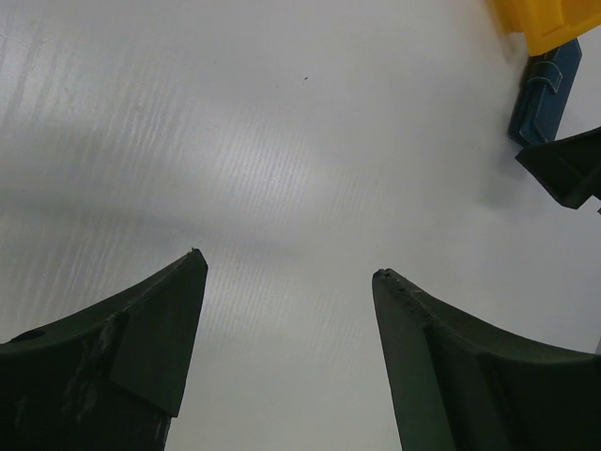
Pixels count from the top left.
Between the spot at pixel (481, 356) and the spot at pixel (34, 217), the more distant from the lens is the spot at pixel (34, 217).
Compared with the spot at pixel (43, 357), the spot at pixel (393, 180) is farther from the lens by 22.4 cm.
The camera is separated from the spot at pixel (396, 391) by 11.4 cm.
In camera coordinates, the spot at pixel (552, 336) has a depth of 54.5 cm.
